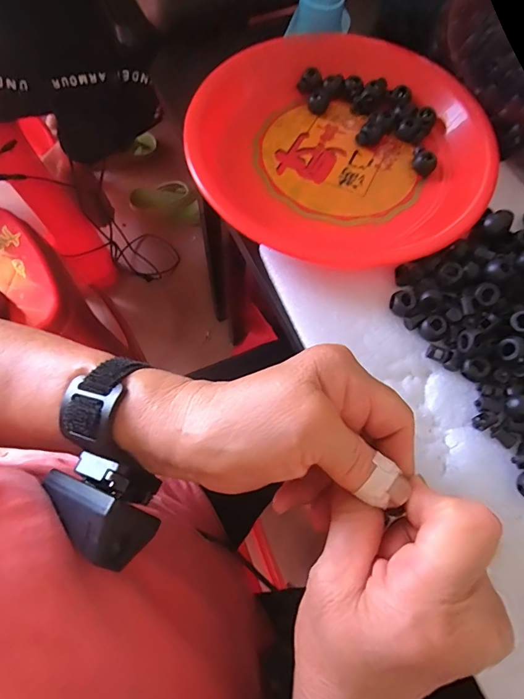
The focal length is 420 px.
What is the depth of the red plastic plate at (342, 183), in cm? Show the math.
Endpoints: (184, 154), (500, 156)
Actual size ≈ 24.9 cm
Size in the image = √((500 − 184)² + (156 − 154)²) = 316 px
Distance = focal length × actual size ÷ size in the image = 420 × 24.9 ÷ 316 = 33.1 cm
